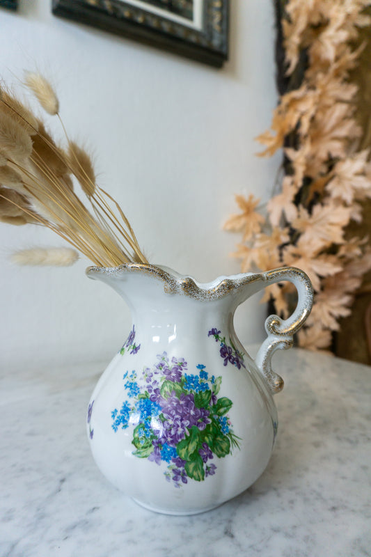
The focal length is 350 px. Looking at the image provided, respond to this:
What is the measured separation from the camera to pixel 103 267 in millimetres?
313

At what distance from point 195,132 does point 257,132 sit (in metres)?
0.21

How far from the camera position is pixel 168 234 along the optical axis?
776 millimetres

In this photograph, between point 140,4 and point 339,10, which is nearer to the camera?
point 140,4

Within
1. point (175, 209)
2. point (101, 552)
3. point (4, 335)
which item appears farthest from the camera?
point (175, 209)

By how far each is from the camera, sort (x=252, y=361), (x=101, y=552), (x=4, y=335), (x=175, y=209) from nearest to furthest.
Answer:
(x=101, y=552)
(x=252, y=361)
(x=4, y=335)
(x=175, y=209)

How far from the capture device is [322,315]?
2.98 ft

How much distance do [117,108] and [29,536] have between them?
68 centimetres

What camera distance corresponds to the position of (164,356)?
1.06ft

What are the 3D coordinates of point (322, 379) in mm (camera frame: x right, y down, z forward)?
(265, 196, 677)

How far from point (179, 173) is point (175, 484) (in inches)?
25.2

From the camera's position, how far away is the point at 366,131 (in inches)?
39.9

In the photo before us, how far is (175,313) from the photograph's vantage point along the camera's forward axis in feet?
1.07

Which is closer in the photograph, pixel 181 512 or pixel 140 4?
pixel 181 512

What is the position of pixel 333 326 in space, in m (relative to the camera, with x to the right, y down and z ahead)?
(0.38, 0.12, 0.89)

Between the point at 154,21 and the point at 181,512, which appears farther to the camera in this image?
the point at 154,21

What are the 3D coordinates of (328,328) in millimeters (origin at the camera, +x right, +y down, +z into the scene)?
(397, 140, 970)

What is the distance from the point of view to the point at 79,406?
538 millimetres

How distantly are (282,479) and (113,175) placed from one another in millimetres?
584

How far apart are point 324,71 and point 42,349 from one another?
0.97 m

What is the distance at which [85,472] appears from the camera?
384mm

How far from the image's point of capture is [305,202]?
94 cm

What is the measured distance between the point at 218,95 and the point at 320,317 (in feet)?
2.00
